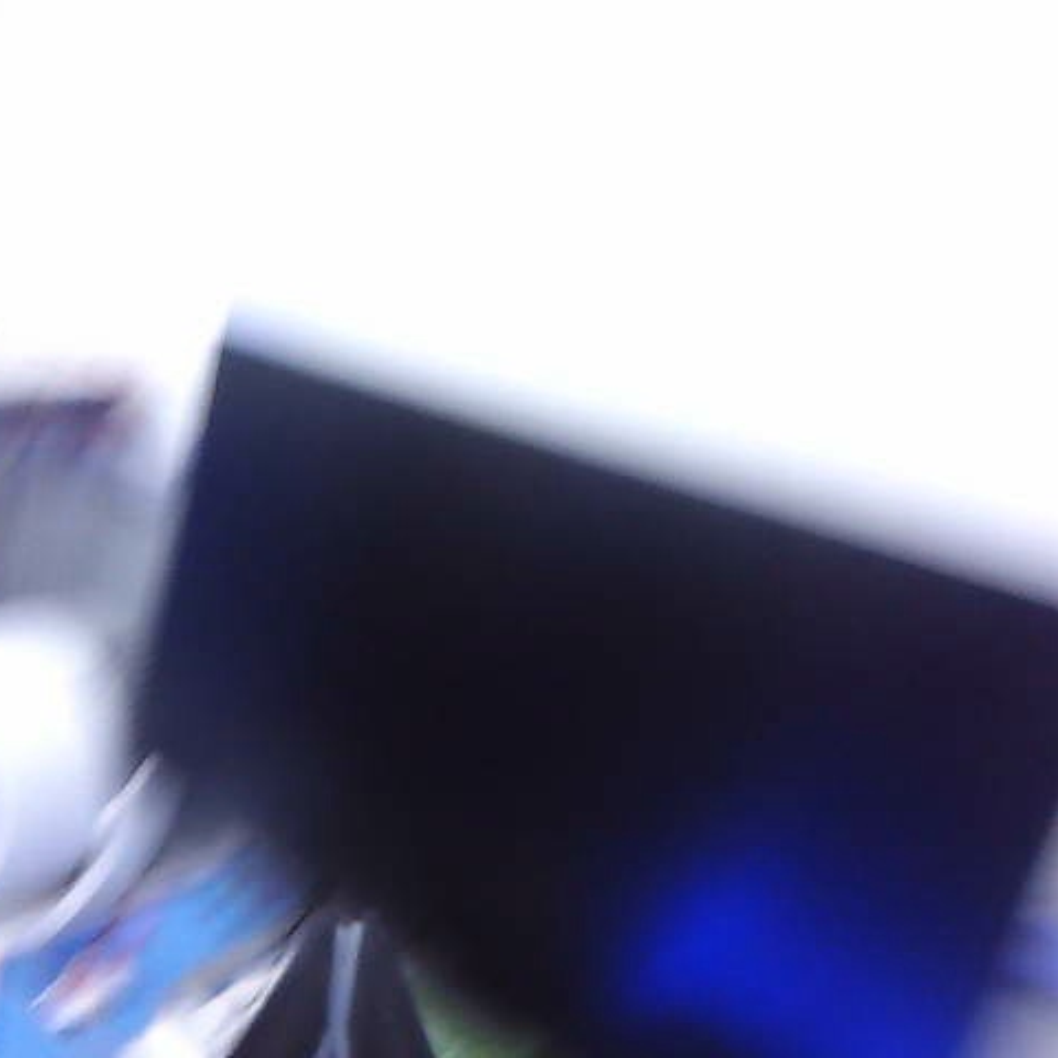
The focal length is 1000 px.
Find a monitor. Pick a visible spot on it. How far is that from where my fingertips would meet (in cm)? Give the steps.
Where the fingertips would meet: at (346, 916), depth ~ 9.6 cm
Monitor: at (607, 752), depth ~ 50.2 cm
Ahead = object depth - fingertip depth = 50.2 - 9.6 = 40.6 cm
Right of the fingertips ~ 9.3 cm
Down from the fingertips ~ 7.6 cm
Distance = sqrt(ahead**2 + right**2 + down**2) = sqrt(40.6**2 + 9.3**2 + 7.6**2) = 42.3 cm
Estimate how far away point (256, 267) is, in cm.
80.9
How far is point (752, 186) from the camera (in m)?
0.590
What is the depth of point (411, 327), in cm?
72.9
